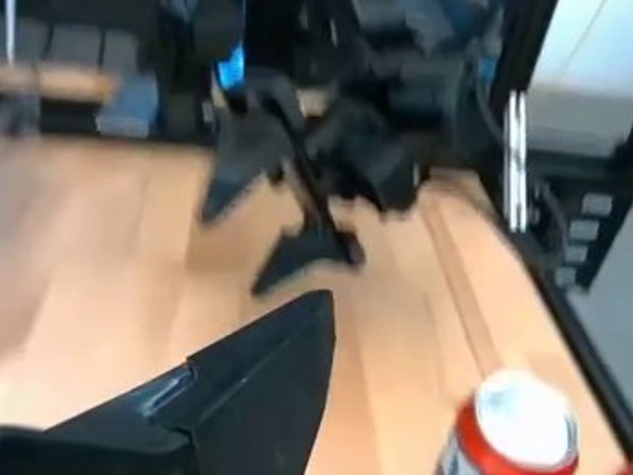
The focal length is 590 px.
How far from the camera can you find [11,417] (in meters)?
0.406

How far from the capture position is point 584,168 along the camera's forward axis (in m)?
0.753

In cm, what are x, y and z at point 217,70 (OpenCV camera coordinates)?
(-9.8, -17.2, 62.7)

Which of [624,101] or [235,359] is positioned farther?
[624,101]

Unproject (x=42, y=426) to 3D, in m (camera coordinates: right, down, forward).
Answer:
(-0.166, 0.117, 0.403)

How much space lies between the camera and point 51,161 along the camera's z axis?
2.108 ft

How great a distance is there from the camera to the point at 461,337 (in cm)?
50.1

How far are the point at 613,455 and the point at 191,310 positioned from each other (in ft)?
1.138

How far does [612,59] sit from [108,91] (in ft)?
9.672

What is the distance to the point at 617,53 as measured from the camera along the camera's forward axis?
290.4cm

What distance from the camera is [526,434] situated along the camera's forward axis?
280mm

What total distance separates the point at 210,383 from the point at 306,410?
25 mm

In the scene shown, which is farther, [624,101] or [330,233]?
[624,101]

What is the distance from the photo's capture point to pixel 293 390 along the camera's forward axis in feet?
0.291

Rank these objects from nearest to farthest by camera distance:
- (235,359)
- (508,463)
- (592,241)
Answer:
(235,359) < (508,463) < (592,241)

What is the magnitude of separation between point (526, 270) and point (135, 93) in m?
0.501

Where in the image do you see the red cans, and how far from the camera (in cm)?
[502, 457], 27.1 cm

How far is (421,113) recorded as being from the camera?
43.4 cm
